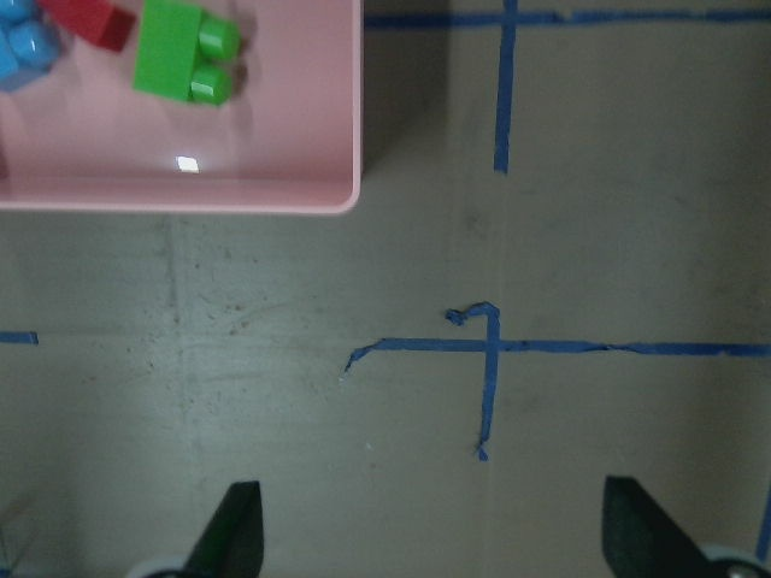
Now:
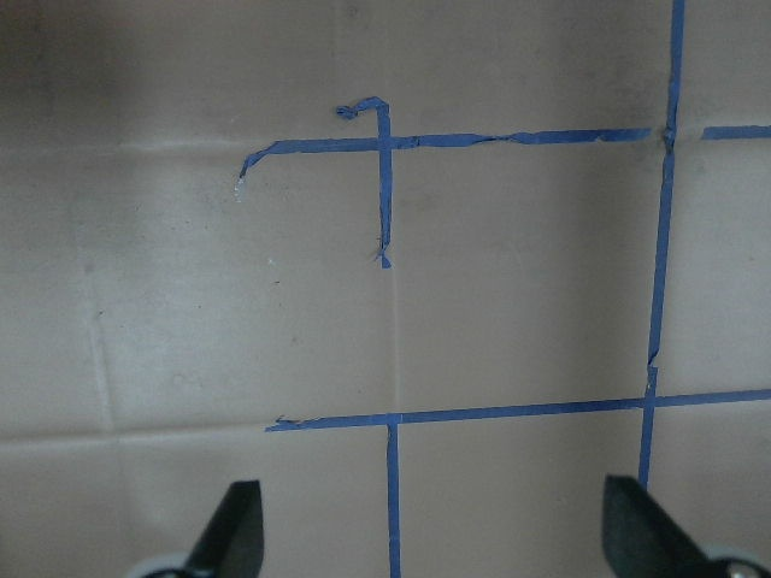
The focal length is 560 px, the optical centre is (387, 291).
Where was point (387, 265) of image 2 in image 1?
[484, 458]
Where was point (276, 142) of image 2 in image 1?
[383, 339]
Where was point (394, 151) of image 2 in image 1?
[501, 353]
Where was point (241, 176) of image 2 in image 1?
[346, 368]
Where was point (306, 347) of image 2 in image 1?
[397, 526]
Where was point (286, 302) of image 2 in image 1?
[380, 485]
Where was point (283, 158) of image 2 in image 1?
[389, 354]
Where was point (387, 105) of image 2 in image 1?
[497, 310]
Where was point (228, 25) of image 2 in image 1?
[344, 230]
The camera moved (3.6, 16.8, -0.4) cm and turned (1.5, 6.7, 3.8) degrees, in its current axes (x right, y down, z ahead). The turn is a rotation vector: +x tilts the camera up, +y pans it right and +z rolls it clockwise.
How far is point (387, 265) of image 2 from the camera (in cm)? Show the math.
Match in image 1: (484, 458)
Lens distortion: small
With the camera's turn undone = (484, 458) rotated by (-1.5, -6.7, -3.8) degrees = (429, 467)
Shift in y = 467 - 265 = 202 px
Pixels from centre = 467 - 291 = 176 px
Depth = (focal length * move down - pixels from centre * move ahead) / shift = (560 * 16.8 - 176 * (-0.4)) / 202 = (9408 - (-70.4)) / 202 = 9478.4 / 202 = 46.9 cm
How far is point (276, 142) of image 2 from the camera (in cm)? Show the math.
Match in image 1: (383, 339)
Lens distortion: small
With the camera's turn undone = (383, 339) rotated by (-1.5, -6.7, -3.8) degrees = (321, 357)
Shift in y = 357 - 142 = 215 px
Pixels from centre = 357 - 291 = 66 px
Depth = (focal length * move down - pixels from centre * move ahead) / shift = (560 * 16.8 - 66 * (-0.4)) / 215 = (9408 - (-26.4)) / 215 = 9434.4 / 215 = 43.9 cm
